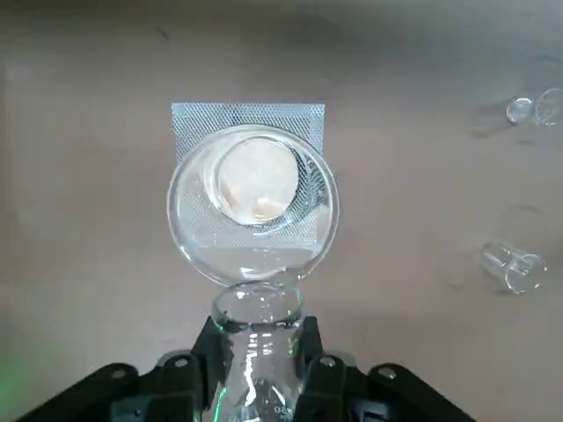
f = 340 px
Point (408,277) sits 465 mm from the camera.
The offset in depth of point (250,187) relative to point (244,303) is 144 mm.
Comparing the conical flask at (259,322) and point (541,152), the more distant object is point (541,152).
In this image, the depth of point (182,32) is roughly 381 mm.
From the viewpoint of this photo, point (197,193) is 292 mm away.
From the viewpoint of this photo, point (186,134) is 280 mm away.
The straight-line distance between point (182,32) and the conical flask at (259,322) is 362 mm.
The 3D distance between point (408,277) and point (244,303) comes to 373 mm.
